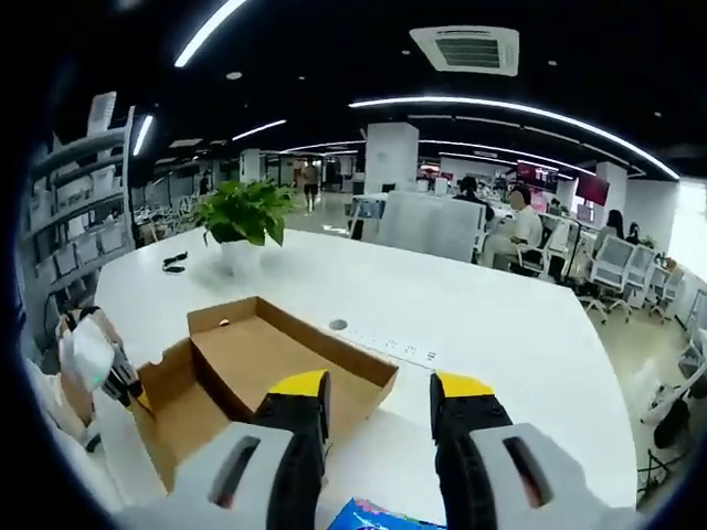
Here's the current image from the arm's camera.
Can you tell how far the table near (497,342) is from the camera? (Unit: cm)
45.3cm.
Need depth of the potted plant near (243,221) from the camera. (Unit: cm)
62.4cm.
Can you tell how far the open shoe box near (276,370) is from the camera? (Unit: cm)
28.1cm.
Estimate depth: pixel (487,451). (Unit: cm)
4.5cm.
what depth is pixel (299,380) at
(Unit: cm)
9.2cm.
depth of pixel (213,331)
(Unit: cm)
32.0cm.
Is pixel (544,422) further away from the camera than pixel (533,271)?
No.
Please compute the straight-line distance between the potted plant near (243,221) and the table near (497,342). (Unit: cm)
76.4cm.
